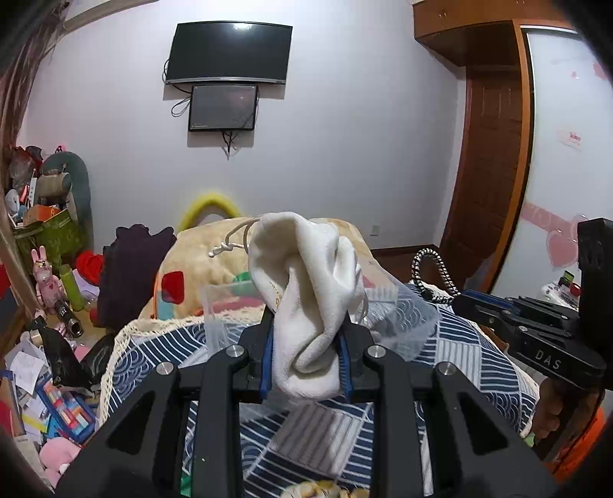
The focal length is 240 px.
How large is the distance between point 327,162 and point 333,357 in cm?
157.7

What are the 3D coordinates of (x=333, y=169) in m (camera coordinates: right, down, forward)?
(0.185, -0.540, 1.572)

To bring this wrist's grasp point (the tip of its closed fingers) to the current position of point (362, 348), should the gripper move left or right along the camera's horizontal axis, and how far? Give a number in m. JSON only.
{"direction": "right", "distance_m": 0.022}

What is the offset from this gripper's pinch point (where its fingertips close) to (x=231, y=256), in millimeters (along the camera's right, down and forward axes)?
(-212, -9, 513)

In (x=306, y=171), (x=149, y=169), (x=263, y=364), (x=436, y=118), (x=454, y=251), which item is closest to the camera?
(x=263, y=364)

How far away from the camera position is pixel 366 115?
1.462 m

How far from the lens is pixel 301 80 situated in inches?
48.21

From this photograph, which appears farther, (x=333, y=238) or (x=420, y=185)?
(x=420, y=185)

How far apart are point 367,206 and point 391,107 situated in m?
0.822

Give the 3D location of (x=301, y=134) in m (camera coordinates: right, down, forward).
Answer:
(-0.036, -0.727, 1.391)

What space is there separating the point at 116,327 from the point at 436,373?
0.727 meters

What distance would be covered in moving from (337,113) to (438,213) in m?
1.464

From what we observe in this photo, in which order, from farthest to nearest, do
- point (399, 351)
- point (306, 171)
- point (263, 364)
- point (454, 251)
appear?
point (454, 251) > point (306, 171) > point (399, 351) > point (263, 364)

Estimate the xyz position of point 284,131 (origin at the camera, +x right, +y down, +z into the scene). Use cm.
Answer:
(-13.9, -72.9, 134.8)

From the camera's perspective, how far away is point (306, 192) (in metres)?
1.583

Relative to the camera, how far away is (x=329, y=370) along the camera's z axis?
8.9cm

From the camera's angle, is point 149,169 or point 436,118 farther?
point 436,118

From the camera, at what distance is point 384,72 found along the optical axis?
1340mm

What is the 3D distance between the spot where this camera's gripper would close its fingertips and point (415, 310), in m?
0.201

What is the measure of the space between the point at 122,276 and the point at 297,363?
2.192 ft

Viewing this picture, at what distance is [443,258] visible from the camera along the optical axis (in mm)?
2143

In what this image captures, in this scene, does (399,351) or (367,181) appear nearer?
(399,351)

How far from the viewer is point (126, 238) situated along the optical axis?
1.991 feet

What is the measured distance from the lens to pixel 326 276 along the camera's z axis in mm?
89

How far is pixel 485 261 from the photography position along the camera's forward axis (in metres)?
1.521

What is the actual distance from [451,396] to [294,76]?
161.2cm

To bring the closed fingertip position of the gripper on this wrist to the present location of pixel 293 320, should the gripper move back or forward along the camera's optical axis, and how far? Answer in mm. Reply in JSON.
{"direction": "back", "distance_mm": 40}
